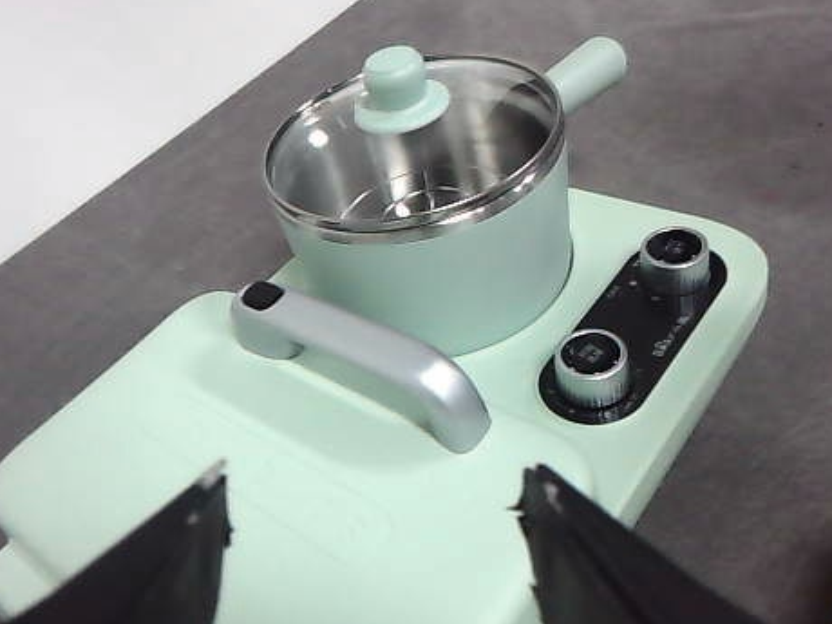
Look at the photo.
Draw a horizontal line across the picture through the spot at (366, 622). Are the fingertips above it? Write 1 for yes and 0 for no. 1.
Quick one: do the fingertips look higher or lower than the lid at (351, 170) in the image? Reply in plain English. In the image, the fingertips appear lower than the lid at (351, 170).
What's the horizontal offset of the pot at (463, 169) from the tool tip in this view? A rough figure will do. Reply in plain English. About 52 mm right, I think.
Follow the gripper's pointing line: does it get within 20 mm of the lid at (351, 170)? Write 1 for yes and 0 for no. 0
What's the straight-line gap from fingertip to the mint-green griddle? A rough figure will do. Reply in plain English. Looks like 198 mm.
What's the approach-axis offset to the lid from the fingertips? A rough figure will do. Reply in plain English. I'd say 381 mm.
